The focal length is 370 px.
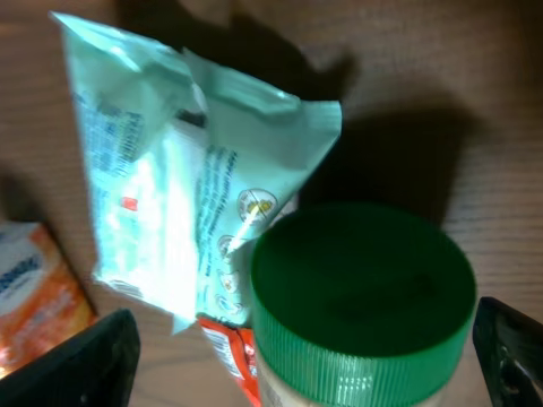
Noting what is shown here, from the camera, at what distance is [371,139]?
12.2cm

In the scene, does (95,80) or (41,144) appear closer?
(95,80)

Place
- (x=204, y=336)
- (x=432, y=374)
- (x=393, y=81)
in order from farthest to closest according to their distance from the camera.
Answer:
(x=204, y=336) → (x=393, y=81) → (x=432, y=374)

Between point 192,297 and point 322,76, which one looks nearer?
point 322,76

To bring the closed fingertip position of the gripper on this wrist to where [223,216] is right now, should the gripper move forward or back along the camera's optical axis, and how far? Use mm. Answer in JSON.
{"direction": "forward", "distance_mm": 20}

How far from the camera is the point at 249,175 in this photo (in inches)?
4.12

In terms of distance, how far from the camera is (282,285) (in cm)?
10.1

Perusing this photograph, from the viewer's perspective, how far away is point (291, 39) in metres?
0.112

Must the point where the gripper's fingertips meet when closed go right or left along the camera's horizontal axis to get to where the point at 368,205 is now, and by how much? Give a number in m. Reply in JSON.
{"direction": "right", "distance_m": 0.026}

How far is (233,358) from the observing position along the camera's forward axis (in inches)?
6.81

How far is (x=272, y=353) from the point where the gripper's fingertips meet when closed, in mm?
10

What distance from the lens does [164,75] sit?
0.350 feet

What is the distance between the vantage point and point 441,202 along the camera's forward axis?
12.7 cm

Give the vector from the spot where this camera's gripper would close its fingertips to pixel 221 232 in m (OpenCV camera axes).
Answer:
(-0.023, -0.025, 0.024)

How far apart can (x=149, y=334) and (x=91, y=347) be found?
0.158m

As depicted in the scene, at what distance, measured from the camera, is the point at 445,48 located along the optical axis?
102 mm

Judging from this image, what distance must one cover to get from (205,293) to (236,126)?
0.074 m

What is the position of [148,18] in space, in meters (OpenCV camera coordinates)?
(-0.040, -0.060, 0.121)

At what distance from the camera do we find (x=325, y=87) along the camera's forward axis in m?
0.117

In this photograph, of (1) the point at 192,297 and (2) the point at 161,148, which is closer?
(2) the point at 161,148

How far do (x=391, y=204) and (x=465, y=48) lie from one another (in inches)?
2.22

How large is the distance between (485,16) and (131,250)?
133 millimetres

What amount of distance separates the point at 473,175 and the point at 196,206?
0.301 feet

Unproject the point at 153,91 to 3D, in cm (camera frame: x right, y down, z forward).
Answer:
(-3.3, -3.2, 10.6)

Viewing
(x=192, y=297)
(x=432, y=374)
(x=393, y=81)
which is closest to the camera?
(x=432, y=374)

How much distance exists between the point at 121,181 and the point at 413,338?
94 mm

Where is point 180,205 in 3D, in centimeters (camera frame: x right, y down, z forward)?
(-2.8, 0.1, 11.6)
